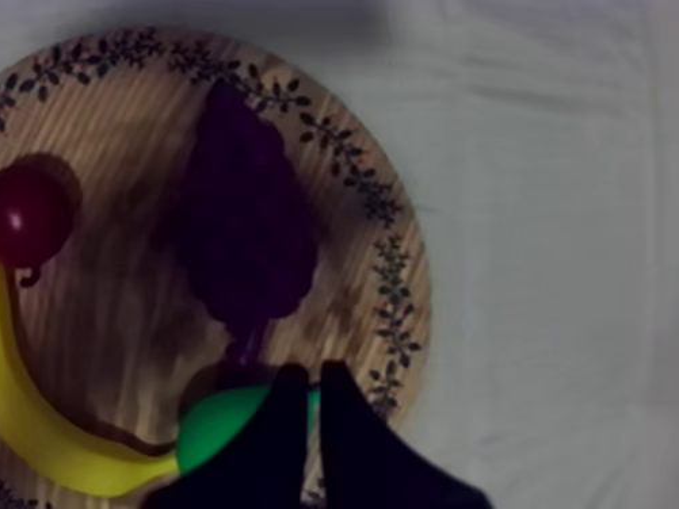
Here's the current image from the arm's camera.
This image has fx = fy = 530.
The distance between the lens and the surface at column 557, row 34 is 13 in.
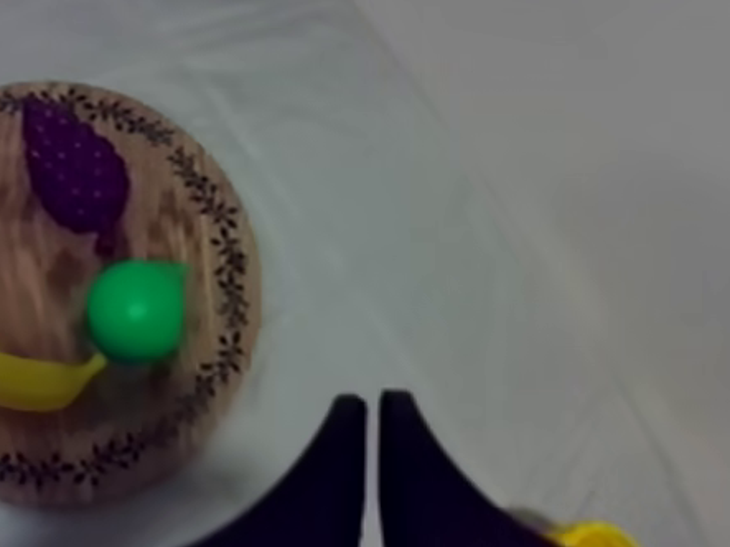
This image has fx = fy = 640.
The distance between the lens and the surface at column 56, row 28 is 18 in.
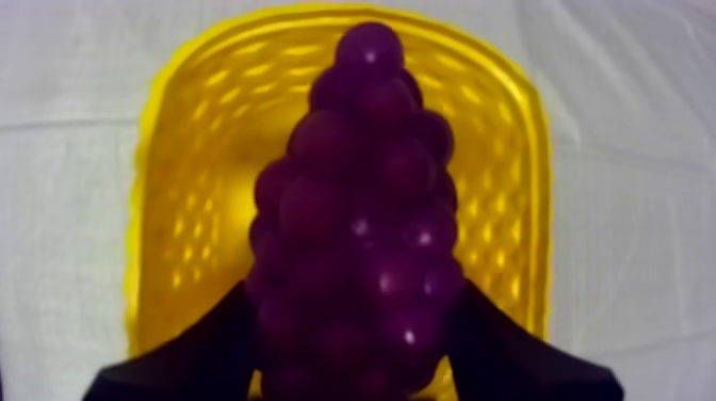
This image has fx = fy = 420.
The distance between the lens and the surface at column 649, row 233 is 12 in.
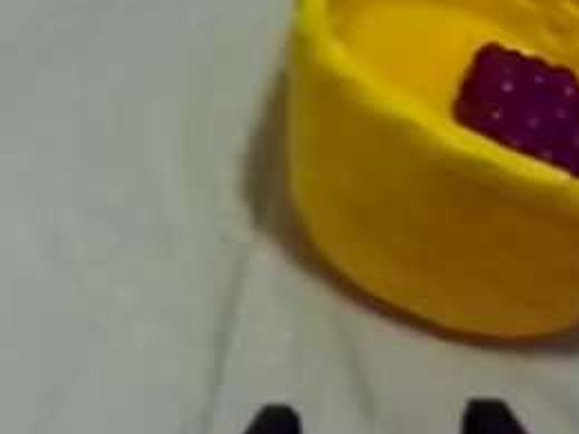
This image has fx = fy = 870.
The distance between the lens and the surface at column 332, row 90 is 10 in.
